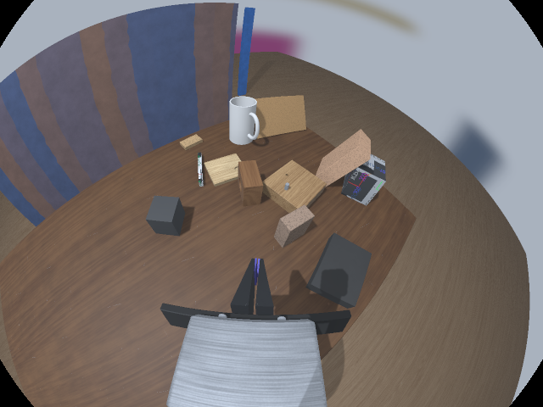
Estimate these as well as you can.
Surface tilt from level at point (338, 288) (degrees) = 0°
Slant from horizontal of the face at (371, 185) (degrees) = 90°
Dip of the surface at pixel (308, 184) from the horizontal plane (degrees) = 0°
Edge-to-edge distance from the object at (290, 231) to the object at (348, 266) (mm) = 49 mm
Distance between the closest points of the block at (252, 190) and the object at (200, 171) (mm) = 78 mm
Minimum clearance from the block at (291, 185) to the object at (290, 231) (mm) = 12 mm
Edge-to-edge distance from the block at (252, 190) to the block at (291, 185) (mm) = 9 mm
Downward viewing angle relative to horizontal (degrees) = 53°
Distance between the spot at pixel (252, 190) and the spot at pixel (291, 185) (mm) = 91 mm
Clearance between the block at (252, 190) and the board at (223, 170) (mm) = 7 mm
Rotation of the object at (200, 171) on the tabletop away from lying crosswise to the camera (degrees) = 74°
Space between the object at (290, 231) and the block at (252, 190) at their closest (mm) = 75 mm
